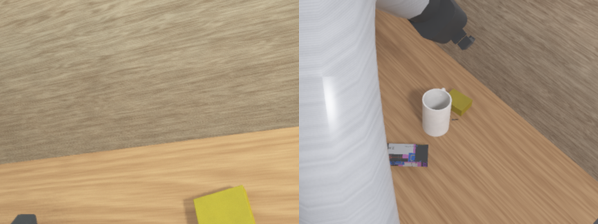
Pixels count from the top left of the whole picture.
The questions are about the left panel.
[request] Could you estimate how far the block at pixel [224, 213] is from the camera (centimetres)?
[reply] 43.0 cm.
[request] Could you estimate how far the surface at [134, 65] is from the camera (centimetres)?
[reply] 88.8 cm.
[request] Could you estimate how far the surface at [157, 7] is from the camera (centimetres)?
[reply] 72.2 cm.
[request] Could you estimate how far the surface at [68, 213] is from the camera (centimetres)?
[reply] 56.3 cm.
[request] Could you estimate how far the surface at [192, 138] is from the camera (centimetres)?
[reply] 122.0 cm.
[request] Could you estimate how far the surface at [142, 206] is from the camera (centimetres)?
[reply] 51.4 cm.
